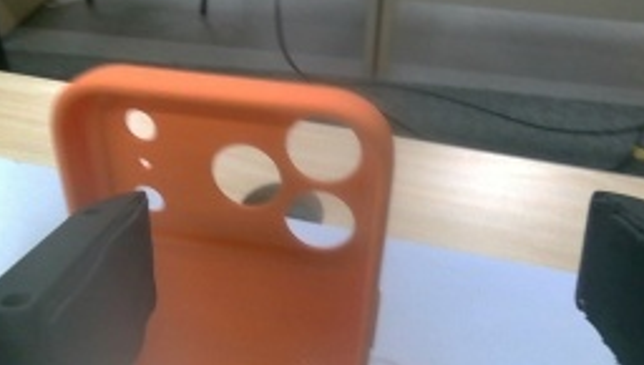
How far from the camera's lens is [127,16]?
183.0cm

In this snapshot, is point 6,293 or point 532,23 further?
point 532,23

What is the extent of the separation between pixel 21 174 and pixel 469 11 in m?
1.521

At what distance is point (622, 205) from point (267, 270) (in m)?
0.082

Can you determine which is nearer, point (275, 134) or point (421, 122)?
point (275, 134)

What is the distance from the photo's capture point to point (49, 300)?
0.216 ft

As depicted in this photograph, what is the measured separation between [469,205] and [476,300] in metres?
0.082

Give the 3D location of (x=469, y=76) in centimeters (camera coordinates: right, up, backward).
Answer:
(43.8, 31.4, -162.9)

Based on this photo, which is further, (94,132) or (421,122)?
(421,122)

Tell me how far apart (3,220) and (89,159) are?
196 millimetres

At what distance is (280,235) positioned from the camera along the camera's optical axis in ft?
0.439

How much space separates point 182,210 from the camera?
134 millimetres

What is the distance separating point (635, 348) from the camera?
0.084m

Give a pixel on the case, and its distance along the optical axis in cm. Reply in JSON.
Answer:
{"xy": [252, 300], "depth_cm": 14.3}

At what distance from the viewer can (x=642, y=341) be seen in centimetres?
8.2

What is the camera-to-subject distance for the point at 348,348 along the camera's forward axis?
143mm

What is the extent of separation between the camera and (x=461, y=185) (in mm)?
334

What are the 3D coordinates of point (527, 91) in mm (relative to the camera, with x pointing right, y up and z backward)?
(594, 262, -1587)
